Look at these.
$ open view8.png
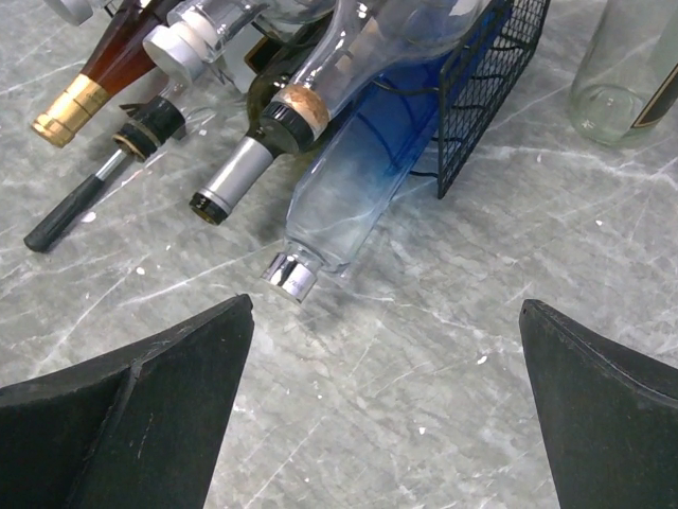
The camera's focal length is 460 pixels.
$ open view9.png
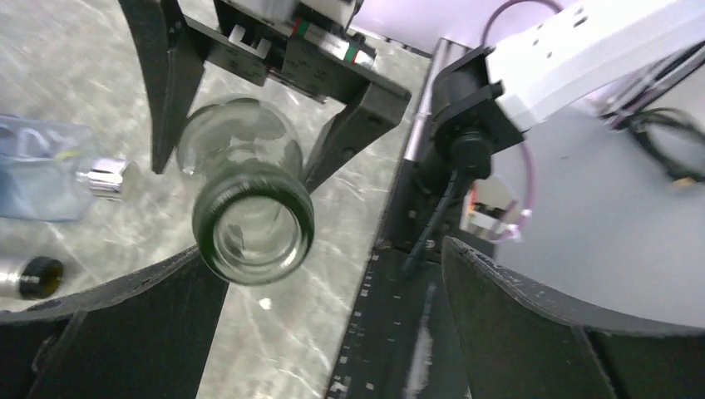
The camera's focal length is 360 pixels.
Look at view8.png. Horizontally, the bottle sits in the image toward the right.
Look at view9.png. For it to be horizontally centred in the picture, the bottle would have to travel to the right.
